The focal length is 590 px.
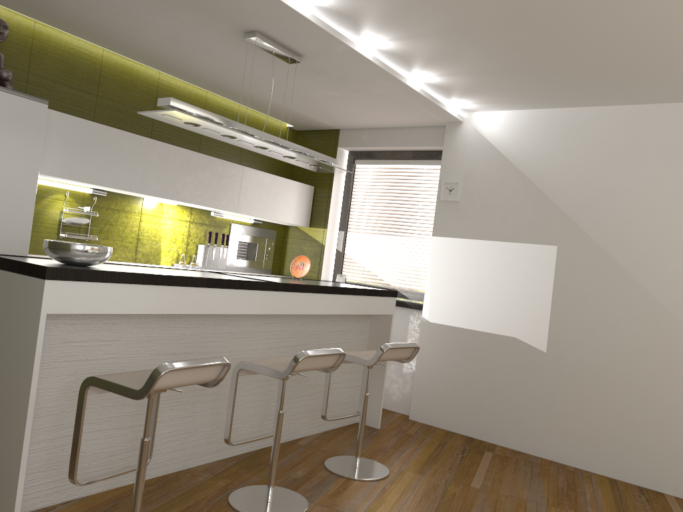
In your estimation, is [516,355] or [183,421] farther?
[516,355]

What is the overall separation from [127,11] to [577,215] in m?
3.49

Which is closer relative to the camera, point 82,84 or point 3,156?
point 3,156

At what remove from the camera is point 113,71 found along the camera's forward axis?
180 inches

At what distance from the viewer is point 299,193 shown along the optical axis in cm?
602

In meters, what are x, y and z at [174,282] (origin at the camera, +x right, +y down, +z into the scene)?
(-0.84, 0.13, 2.98)

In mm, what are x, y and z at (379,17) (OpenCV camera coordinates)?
(220, -1392, 3453)

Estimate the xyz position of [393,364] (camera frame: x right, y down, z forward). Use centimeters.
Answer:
(48, 101, 552)

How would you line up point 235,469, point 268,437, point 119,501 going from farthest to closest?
point 235,469 > point 268,437 > point 119,501

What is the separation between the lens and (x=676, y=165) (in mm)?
4224

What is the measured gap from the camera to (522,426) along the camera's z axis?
15.4 ft

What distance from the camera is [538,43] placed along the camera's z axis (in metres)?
3.53

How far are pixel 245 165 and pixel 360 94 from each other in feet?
5.22

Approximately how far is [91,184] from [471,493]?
10.7ft

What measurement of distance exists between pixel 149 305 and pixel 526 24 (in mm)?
2526

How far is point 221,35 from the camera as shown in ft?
12.5

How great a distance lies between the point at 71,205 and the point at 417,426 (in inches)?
130

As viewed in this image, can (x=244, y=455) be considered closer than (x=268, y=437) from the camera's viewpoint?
No

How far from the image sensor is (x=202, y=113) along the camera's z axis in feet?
11.1

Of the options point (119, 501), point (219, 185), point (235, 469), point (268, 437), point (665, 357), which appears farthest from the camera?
point (219, 185)

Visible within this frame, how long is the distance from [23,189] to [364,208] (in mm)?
3280

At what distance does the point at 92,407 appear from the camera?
9.53 ft

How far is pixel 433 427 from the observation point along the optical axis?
16.7 feet
